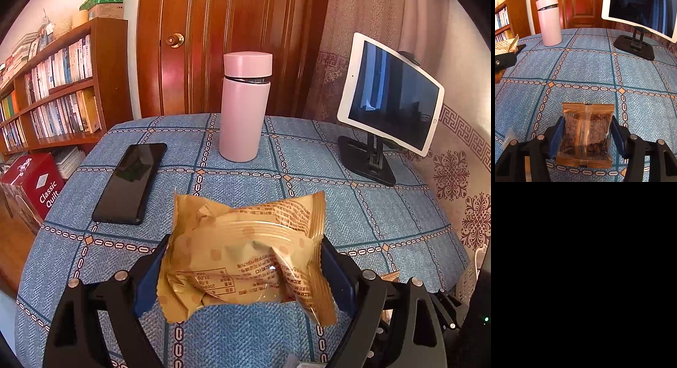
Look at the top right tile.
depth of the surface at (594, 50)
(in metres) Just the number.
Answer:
0.246
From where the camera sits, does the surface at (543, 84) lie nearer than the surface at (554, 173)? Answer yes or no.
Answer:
No.
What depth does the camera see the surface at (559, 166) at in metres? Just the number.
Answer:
0.089
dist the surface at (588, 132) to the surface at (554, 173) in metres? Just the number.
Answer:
0.071
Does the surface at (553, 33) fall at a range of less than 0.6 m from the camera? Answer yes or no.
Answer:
Yes.
